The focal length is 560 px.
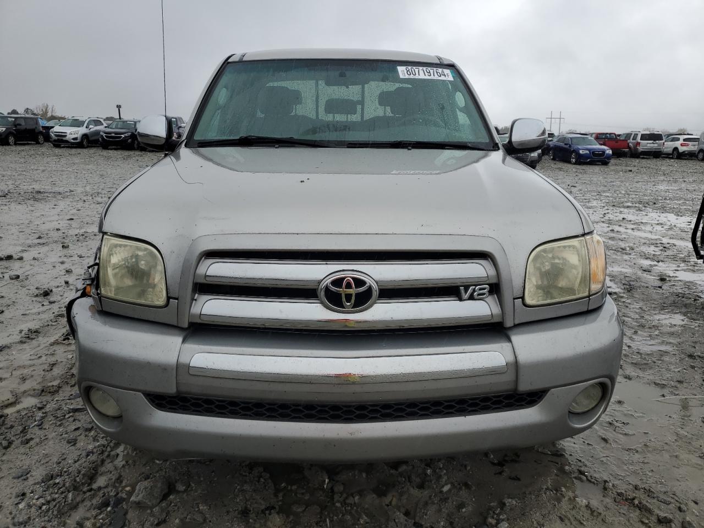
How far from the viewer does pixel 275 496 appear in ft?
6.84

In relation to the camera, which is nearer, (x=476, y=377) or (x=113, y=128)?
(x=476, y=377)

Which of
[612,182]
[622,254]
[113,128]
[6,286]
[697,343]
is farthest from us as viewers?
[113,128]

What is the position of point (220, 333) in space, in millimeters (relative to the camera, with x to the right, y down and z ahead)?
(-408, 214, 1730)

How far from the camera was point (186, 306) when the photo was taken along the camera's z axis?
5.62ft

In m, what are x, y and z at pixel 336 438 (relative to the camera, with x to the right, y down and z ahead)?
(-0.04, 0.51, 1.63)

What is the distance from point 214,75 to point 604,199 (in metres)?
10.7

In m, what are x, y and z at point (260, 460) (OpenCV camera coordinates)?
(-0.28, 0.59, 1.69)

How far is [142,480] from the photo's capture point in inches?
85.7

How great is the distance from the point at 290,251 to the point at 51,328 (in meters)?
2.78

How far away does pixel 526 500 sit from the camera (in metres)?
2.09

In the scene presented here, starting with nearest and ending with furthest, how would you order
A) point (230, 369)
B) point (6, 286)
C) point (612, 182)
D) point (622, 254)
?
point (230, 369) → point (6, 286) → point (622, 254) → point (612, 182)

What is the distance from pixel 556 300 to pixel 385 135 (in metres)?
1.31

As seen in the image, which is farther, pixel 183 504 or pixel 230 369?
pixel 183 504

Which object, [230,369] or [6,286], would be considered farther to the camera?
[6,286]

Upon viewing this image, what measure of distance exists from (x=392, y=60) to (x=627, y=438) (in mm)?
2298

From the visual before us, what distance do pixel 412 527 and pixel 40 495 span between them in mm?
1385

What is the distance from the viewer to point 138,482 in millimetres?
2168

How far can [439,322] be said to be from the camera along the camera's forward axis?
170 centimetres

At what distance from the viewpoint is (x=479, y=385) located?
65.5 inches

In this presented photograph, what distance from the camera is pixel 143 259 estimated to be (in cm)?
180

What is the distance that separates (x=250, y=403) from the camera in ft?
5.58

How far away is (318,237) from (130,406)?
30.7 inches
